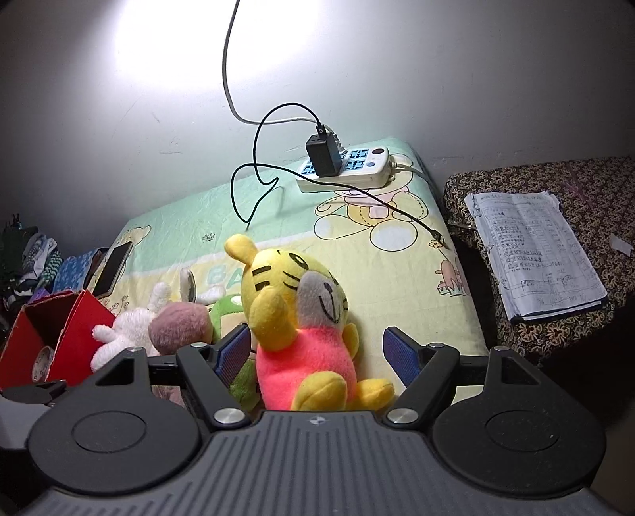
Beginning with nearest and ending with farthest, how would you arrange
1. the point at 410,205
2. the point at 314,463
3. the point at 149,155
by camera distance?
the point at 314,463 < the point at 410,205 < the point at 149,155

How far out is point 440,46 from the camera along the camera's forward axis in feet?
1.437

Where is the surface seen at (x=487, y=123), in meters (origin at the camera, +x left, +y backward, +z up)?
(-0.385, -0.546, 0.307)

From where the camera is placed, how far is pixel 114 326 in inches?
12.64

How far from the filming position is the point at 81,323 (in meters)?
0.286

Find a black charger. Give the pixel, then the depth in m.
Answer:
(322, 155), 0.455 m

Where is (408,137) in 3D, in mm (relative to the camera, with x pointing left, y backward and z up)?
(-197, -591, 262)

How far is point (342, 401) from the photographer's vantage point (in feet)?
0.541

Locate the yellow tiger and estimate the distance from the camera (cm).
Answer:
(302, 330), 22.3 cm

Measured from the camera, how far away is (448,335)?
0.275 metres

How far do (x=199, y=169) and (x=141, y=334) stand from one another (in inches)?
17.82

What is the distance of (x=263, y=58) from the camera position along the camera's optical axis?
47.2 cm

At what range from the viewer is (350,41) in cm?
44.8

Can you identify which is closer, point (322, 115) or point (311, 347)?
point (311, 347)

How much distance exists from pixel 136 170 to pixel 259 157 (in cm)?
33.6

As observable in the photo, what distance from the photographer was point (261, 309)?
0.651ft

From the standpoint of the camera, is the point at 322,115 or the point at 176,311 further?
the point at 322,115

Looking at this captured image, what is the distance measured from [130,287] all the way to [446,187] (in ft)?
2.384

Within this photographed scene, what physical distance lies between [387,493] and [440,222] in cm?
40.3
